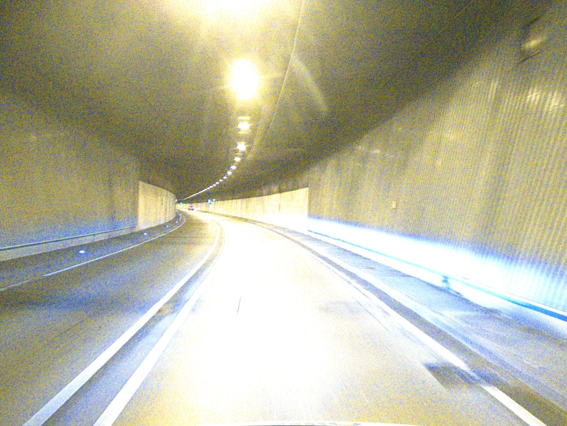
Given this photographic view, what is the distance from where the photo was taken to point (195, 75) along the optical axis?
14874mm

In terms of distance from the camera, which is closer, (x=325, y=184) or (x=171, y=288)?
(x=171, y=288)

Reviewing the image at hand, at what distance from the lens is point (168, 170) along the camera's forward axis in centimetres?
5004

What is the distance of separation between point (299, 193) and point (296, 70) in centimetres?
2301

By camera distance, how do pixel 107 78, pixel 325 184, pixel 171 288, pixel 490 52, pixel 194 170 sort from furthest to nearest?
1. pixel 194 170
2. pixel 325 184
3. pixel 107 78
4. pixel 171 288
5. pixel 490 52

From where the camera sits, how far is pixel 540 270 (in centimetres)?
700

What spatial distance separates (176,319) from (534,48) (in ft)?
19.5

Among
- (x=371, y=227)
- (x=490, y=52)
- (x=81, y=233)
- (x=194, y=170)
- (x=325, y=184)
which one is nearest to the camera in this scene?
(x=490, y=52)

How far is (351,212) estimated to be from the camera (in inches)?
810

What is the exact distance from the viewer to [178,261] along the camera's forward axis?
16.6 meters

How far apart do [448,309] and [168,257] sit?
11.6 m

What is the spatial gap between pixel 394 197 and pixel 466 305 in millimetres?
6265

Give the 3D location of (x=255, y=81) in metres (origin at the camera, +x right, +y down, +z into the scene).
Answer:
(-0.77, -3.38, 15.50)

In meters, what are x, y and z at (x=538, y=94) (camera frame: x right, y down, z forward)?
(3.21, -1.41, 7.16)

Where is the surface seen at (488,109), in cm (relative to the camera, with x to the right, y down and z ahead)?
(312, -150, 868)

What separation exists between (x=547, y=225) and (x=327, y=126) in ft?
57.9

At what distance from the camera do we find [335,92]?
1684 centimetres

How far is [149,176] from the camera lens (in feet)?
119

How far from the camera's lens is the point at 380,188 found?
53.3 ft

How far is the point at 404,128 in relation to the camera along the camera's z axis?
13.9 meters

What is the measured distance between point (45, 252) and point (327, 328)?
38.1 feet

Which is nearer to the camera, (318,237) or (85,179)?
(85,179)

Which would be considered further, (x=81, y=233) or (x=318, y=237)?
(x=318, y=237)
